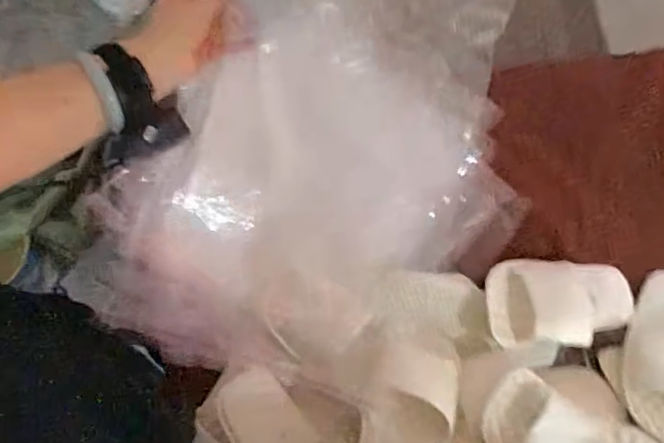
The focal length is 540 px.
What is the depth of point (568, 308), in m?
0.64
